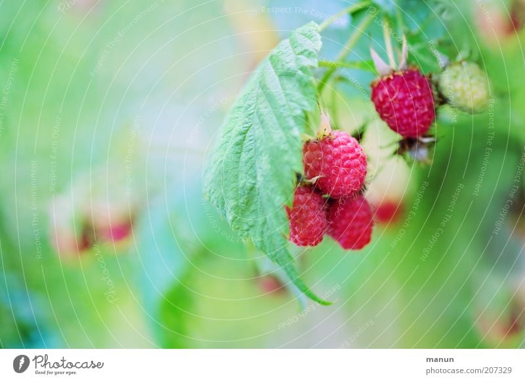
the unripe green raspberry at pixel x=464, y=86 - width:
1.4 cm
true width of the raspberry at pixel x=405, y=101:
1.7 cm
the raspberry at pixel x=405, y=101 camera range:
20.6 cm
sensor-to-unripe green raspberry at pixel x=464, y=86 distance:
21.7 cm
